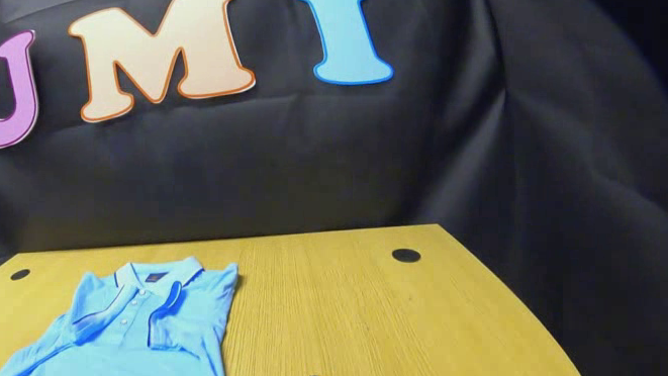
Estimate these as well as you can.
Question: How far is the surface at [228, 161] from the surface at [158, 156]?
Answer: approx. 0.142 m

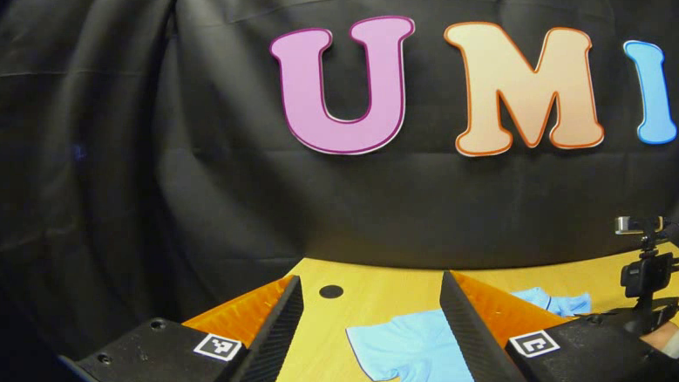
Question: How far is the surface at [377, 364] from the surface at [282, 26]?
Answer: approx. 0.754 m

